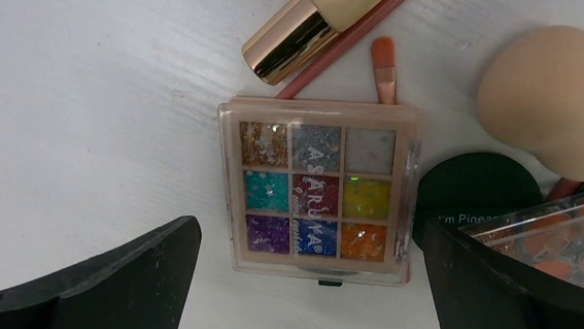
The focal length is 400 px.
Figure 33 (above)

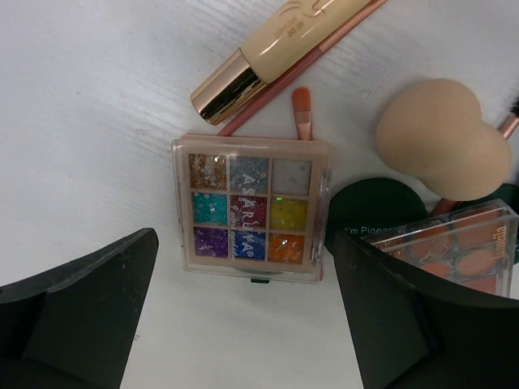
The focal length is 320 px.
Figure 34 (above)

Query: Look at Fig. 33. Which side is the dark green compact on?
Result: Right
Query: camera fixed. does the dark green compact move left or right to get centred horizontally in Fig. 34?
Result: Left
